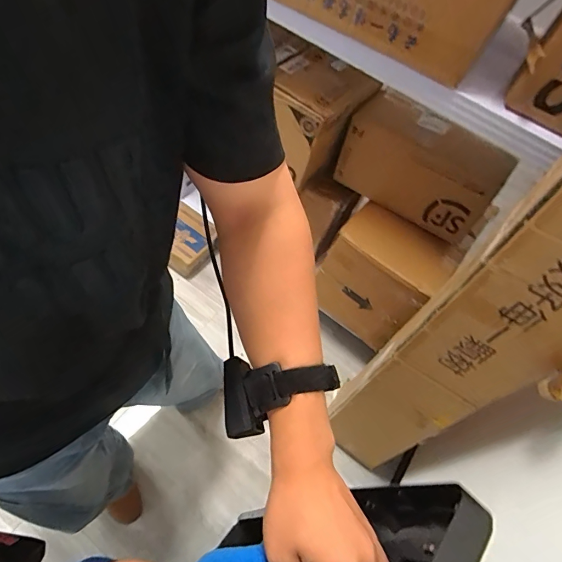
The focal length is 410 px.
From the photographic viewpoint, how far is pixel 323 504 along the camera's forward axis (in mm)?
293

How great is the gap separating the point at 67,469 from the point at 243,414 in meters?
0.37

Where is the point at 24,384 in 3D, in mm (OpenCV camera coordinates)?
(-194, 79, 287)

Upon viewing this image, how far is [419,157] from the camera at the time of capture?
43.42 inches

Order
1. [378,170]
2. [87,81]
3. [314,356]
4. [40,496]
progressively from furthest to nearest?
[378,170], [40,496], [314,356], [87,81]

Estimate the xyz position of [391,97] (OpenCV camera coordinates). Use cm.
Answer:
(29.0, -49.3, 117.5)

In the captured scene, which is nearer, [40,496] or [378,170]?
[40,496]

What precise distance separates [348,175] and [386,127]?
6.59 inches

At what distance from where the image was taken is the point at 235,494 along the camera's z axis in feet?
3.79

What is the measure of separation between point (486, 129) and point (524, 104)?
63 mm

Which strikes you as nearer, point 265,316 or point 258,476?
point 265,316

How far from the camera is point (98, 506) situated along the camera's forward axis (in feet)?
2.65

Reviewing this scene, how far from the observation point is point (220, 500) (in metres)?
1.13

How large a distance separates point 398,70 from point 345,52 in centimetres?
10.9

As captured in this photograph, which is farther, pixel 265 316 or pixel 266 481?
pixel 266 481

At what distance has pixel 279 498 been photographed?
0.973 ft

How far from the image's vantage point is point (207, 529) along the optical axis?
1076mm

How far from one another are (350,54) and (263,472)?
109.4 cm

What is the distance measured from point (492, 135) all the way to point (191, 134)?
28.18 inches

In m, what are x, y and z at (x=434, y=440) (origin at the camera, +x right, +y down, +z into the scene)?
(0.419, 0.444, 1.161)

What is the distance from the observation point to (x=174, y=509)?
1.10 meters

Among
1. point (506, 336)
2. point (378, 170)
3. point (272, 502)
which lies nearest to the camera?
point (272, 502)

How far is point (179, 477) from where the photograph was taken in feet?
3.66
